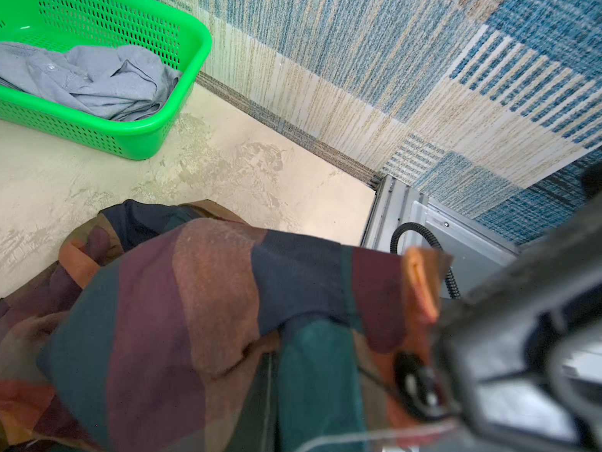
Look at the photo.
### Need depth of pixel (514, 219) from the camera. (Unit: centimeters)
Somewhere near 50.1 centimetres.

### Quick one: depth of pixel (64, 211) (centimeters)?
Somewhere near 30.3 centimetres.

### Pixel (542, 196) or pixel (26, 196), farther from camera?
My answer is pixel (542, 196).

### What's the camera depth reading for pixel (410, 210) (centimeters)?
Its depth is about 49.7 centimetres.

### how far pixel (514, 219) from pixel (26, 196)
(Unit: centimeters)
It comes to 75.7 centimetres.

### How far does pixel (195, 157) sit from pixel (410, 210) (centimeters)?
Around 39.0 centimetres.

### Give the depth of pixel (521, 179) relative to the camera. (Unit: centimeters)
Close to 44.0 centimetres.

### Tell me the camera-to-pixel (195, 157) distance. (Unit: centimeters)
Pixel (195, 157) sits about 40.1 centimetres away.

